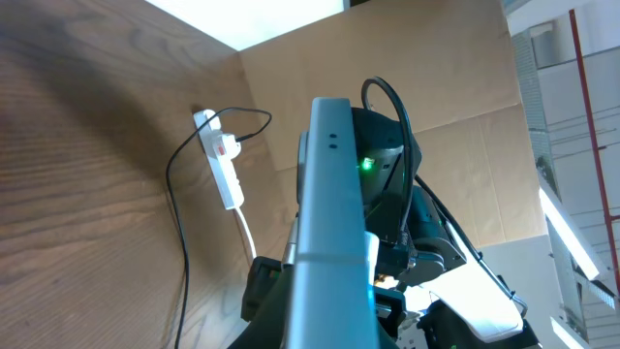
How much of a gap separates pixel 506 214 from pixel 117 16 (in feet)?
3.576

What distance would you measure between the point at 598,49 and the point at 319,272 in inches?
166.56

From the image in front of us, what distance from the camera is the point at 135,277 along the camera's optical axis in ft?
1.241

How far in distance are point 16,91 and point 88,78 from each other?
10.0 cm

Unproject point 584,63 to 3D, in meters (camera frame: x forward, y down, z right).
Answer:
(3.061, -1.097, 2.670)

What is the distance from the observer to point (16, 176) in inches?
11.00

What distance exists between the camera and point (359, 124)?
226 millimetres

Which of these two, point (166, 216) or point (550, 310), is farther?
point (550, 310)

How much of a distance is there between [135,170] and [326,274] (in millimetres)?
440

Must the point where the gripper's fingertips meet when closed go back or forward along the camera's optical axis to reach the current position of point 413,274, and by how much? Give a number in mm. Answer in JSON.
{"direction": "forward", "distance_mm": 150}

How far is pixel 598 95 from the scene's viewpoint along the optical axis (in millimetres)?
3082

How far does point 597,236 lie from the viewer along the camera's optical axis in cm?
329.1

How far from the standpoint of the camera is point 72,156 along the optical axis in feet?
1.111

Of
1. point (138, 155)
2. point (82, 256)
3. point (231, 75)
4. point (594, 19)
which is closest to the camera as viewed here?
point (82, 256)

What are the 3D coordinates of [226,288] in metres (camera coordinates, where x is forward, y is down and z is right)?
(0.572, 0.206, -0.158)

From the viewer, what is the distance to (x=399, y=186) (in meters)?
0.228

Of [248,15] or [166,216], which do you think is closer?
[166,216]

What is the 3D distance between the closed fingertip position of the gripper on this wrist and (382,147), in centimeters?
13.3

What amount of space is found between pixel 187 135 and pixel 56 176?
28.5 cm

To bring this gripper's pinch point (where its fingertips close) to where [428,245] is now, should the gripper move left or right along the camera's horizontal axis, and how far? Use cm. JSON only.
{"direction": "right", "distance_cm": 9.4}

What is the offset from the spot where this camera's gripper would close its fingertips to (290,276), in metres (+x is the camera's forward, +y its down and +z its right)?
(-0.010, -0.006, -0.005)

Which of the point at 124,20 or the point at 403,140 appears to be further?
the point at 124,20

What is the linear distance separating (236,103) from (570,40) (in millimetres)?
3756

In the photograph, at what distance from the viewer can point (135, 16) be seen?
1.723ft

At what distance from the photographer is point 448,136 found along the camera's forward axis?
3.159 ft

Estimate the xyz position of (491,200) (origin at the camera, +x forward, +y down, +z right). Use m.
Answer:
(0.972, 0.077, 0.555)

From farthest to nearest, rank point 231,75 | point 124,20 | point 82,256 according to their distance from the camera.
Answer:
point 231,75
point 124,20
point 82,256
